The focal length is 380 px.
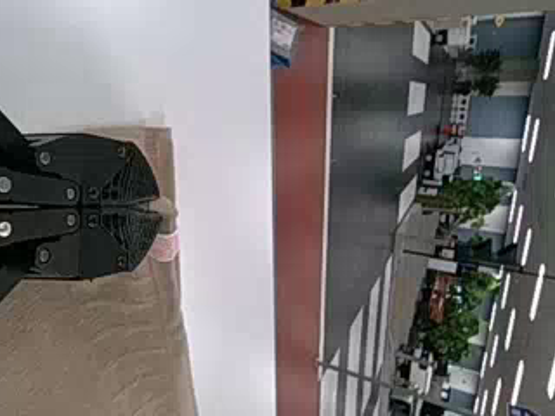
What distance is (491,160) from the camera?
1378.2 centimetres

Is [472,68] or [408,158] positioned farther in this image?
[472,68]

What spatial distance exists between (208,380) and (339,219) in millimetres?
3243

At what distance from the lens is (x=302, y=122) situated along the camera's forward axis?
2608mm

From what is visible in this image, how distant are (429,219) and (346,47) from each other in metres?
6.741

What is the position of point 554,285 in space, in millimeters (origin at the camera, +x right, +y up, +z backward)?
(5034, -1407, -6679)

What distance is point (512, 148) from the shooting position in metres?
13.451

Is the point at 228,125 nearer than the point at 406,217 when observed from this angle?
Yes

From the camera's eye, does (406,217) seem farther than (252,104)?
Yes

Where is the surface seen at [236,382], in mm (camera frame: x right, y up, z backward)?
(-55, -235, -506)

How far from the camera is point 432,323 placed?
10440 mm

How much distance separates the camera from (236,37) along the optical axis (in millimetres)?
403

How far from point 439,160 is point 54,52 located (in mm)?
9432

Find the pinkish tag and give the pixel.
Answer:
(163, 248)

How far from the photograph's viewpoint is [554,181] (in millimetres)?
7763

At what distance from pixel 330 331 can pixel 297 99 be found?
241.9 centimetres

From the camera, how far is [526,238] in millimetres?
9697

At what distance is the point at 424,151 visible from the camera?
27.807 ft
